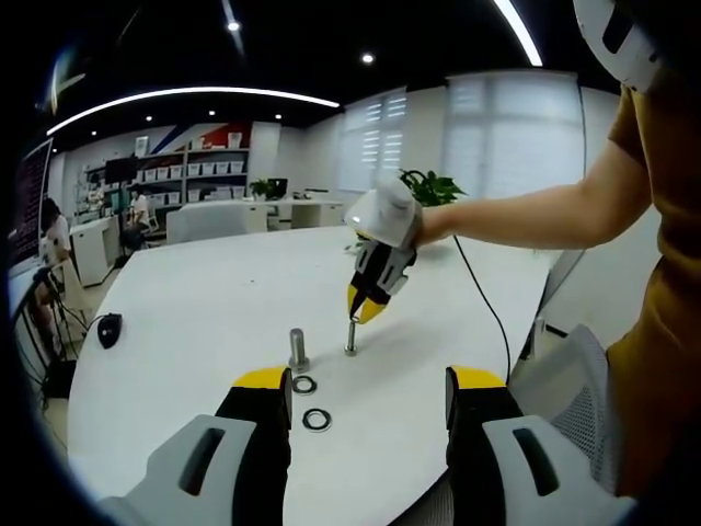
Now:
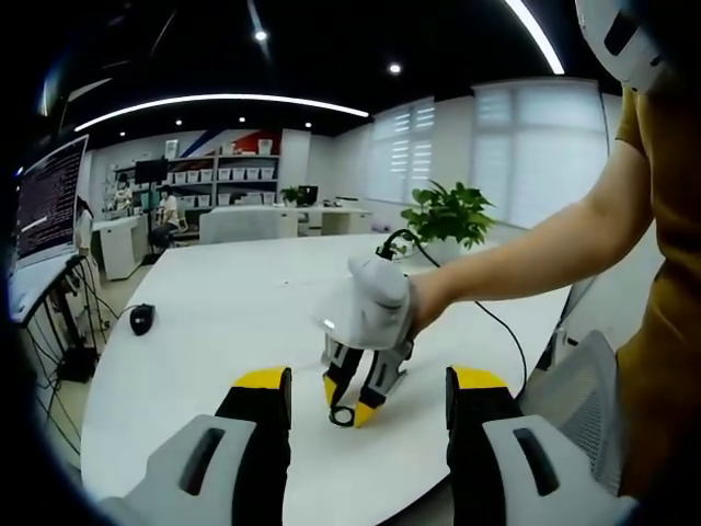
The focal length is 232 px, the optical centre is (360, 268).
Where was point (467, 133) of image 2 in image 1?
[439, 123]
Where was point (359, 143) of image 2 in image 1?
[330, 134]
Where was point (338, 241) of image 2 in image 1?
[310, 234]
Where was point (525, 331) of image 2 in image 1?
[508, 319]
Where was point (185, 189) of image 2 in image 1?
[155, 186]
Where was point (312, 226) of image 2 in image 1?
[282, 219]
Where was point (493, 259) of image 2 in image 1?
moved
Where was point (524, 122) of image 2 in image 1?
[498, 112]
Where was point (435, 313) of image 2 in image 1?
moved
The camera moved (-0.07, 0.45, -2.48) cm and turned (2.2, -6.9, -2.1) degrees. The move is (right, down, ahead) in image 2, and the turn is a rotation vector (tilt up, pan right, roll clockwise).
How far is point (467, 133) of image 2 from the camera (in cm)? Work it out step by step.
In image 1: (439, 123)
Lens distortion: too large to triangulate
Estimated depth ≈ 226.6 cm
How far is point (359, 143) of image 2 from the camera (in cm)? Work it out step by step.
In image 1: (330, 134)
Lens distortion: too large to triangulate
Estimated depth ≈ 417.8 cm
